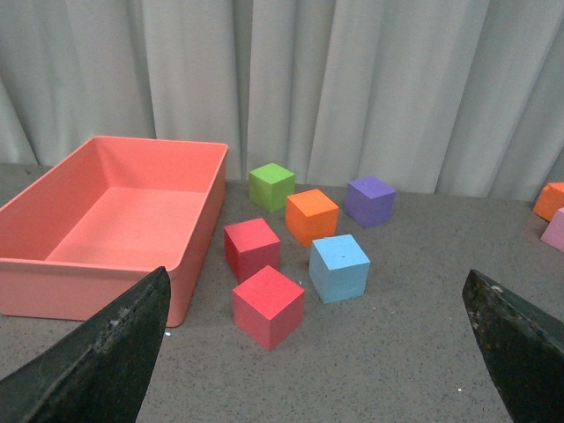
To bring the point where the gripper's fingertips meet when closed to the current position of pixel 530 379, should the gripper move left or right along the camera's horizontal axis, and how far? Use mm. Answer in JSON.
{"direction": "right", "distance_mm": 44}

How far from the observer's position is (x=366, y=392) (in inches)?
14.33

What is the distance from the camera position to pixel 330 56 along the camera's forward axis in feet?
1.921

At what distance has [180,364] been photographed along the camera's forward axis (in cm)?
38.0

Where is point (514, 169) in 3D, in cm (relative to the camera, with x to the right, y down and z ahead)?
(47.6, -9.6, 71.2)

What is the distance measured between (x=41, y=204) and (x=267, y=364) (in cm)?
38.9

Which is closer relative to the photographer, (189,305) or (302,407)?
(302,407)

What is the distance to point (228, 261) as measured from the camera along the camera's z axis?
51.0 centimetres

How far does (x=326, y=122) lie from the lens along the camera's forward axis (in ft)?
2.131

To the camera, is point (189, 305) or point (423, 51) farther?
point (423, 51)

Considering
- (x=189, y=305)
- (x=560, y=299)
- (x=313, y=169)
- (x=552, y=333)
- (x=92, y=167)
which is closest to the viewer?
(x=552, y=333)

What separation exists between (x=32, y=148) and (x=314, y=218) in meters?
0.635

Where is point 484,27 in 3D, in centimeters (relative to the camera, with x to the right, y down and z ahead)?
(33.8, -31.5, 58.1)

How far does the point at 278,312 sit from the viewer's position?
0.377 meters

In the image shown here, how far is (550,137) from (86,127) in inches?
35.81

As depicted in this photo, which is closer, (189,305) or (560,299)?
(189,305)

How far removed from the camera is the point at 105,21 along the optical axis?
1.930ft

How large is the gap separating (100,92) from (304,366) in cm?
59.3

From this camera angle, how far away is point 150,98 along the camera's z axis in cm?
68.5

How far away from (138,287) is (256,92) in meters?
0.588

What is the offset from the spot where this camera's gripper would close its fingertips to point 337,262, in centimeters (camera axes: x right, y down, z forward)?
(6.1, 3.9, 34.1)

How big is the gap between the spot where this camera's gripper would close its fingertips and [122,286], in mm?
330

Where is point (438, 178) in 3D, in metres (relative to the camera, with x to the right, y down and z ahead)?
(0.330, -0.080, 0.737)

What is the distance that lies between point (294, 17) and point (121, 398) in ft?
2.048

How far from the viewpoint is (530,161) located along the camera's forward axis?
69.7 cm

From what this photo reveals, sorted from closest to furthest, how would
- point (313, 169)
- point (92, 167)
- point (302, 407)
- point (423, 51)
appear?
point (302, 407)
point (423, 51)
point (92, 167)
point (313, 169)

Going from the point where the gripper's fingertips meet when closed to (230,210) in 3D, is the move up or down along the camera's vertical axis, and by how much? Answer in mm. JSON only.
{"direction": "up", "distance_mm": 30}
